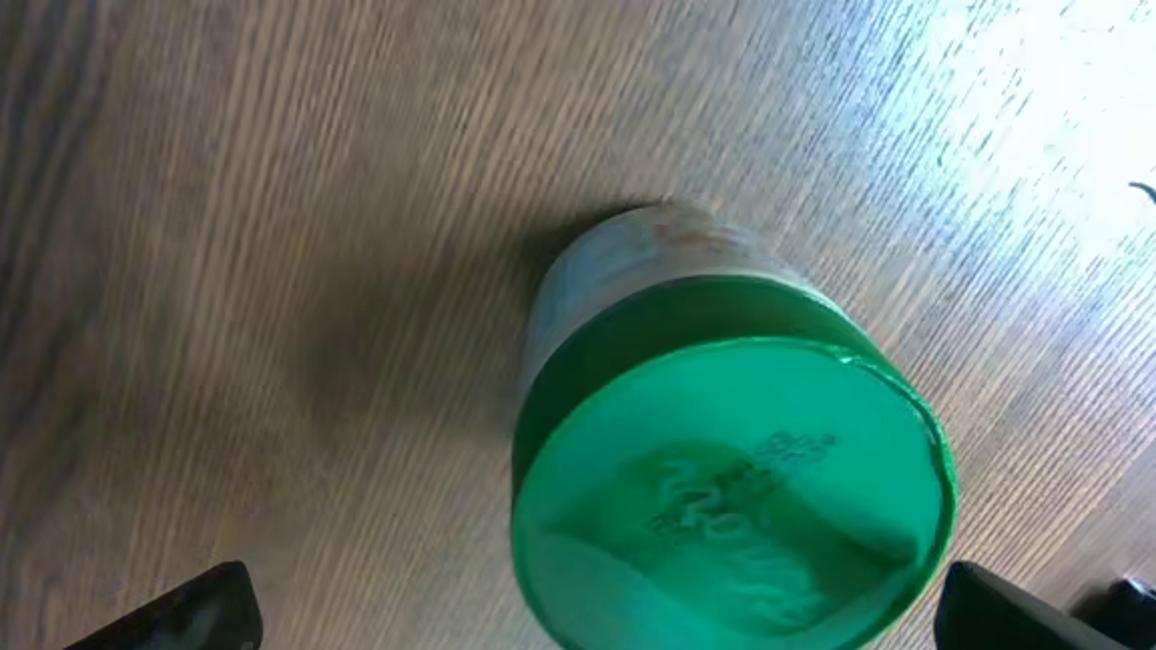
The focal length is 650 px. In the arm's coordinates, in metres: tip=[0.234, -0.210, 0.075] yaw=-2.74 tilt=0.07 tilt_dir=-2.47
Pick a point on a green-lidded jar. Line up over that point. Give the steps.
Green-lidded jar: at (733, 464)
Where the gripper would land: (602, 584)
Offset right in the image ≈ 0.018 m
Offset up in the image ≈ 0.021 m
Image right, in the arm's axes = (cos(yaw), sin(yaw)) = (cos(-2.74), sin(-2.74)) = (-0.920, -0.391)
Image up, in the arm's axes = (-sin(yaw), cos(yaw)) = (0.391, -0.920)
Move = offset right · image right + offset up · image up = 0.018 · (-0.920, -0.391) + 0.021 · (0.391, -0.920) = (-0.008, -0.026) m
New position = tip + move = (0.234, -0.210) + (-0.008, -0.026) = (0.226, -0.236) m
Length of the move = √((-0.008)² + (-0.026)²) = 0.027 m
Lined up before the move (within 0.02 m)? 0.027 ≥ 0.02, so no
